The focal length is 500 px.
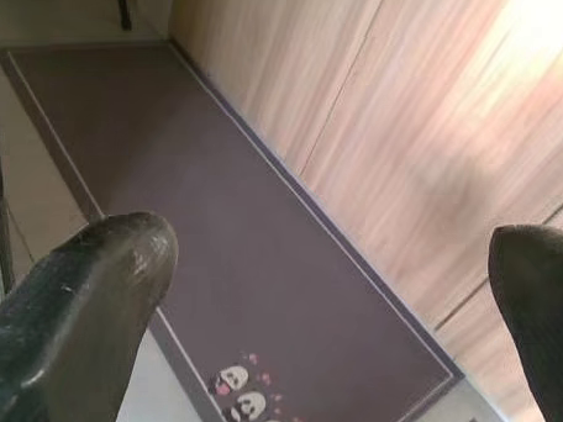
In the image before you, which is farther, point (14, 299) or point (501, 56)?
point (501, 56)

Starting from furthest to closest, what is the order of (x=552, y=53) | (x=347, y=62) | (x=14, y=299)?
(x=347, y=62)
(x=552, y=53)
(x=14, y=299)

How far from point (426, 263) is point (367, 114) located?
1.100 feet

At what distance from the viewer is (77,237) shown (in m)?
0.08

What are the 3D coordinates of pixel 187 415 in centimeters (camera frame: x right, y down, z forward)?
(-15.1, 32.8, 80.1)

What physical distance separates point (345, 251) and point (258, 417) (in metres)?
0.44

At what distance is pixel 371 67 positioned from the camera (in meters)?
0.99

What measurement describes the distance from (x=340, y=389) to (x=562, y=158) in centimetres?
54.4

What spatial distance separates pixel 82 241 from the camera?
0.245ft

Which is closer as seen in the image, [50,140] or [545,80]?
[545,80]

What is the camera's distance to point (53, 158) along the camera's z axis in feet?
3.39

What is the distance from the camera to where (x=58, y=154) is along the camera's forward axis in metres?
1.04

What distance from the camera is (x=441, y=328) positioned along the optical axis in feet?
3.46

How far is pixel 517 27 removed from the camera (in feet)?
2.52

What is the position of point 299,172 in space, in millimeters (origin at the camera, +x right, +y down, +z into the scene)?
(45, -96, 1235)

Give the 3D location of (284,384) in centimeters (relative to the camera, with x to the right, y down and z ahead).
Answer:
(0.6, 30.7, 88.2)

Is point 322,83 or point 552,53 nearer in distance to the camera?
point 552,53

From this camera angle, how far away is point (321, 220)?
3.884 ft

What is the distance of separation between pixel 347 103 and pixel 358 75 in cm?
6.7

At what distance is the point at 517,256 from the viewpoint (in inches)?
3.35

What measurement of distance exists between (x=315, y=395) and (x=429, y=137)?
0.52 meters

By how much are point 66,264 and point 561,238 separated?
79mm

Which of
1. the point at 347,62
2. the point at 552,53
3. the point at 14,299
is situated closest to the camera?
the point at 14,299
